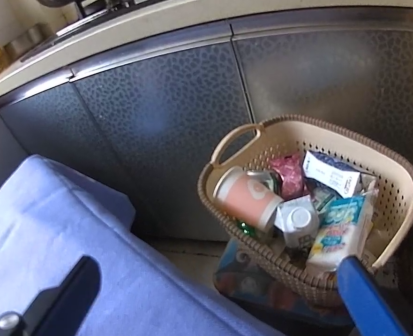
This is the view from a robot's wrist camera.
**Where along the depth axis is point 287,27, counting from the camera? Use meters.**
Somewhere near 0.397 m.

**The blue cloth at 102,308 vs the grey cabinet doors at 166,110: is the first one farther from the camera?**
No

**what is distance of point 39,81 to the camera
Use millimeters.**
It's about 610 mm away.

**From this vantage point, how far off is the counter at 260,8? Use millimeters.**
Roughly 372 mm.

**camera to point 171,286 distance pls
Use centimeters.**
Depth: 19.4 cm.

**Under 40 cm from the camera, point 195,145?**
No

